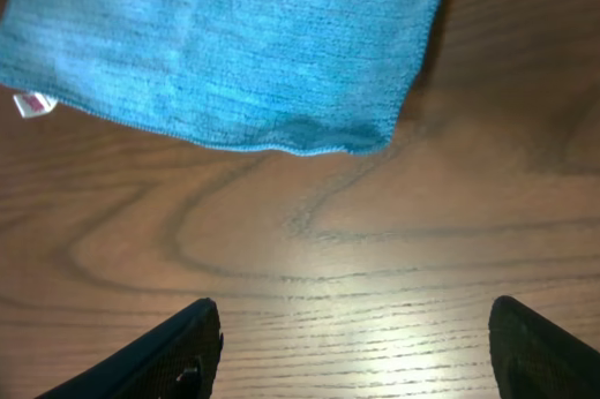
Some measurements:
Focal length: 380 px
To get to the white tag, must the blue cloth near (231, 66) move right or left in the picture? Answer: left
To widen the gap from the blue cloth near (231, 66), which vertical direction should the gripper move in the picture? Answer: down
